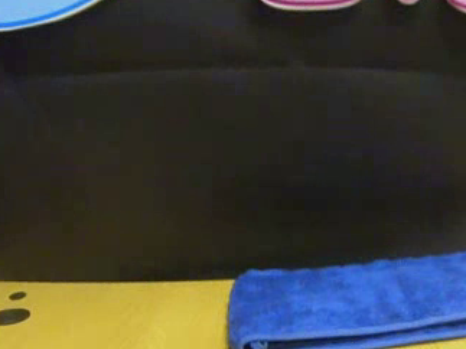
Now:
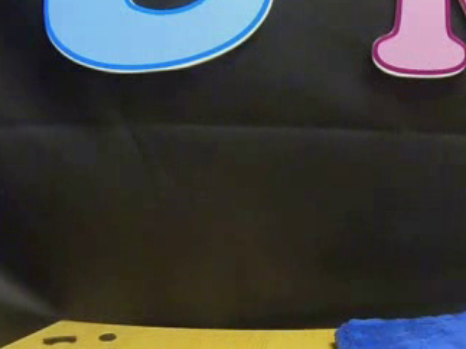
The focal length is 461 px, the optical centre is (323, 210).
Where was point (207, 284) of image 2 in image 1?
[106, 240]
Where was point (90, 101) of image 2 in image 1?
out of view
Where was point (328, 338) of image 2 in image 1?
[226, 290]
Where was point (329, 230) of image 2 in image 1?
[222, 178]
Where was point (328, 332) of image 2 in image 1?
[228, 283]
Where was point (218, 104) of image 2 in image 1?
[99, 54]
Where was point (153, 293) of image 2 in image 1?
[58, 251]
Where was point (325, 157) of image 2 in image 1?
[211, 102]
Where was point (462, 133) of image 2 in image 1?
[362, 69]
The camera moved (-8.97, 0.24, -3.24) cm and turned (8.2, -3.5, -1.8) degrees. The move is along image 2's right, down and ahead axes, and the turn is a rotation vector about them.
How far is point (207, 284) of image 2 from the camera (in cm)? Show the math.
In image 1: (106, 240)
Lens distortion: too large to triangulate
Estimated depth ~ 55.2 cm
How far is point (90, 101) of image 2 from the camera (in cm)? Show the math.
In image 1: out of view, so can't triangulate
Estimated depth ~ 47.5 cm
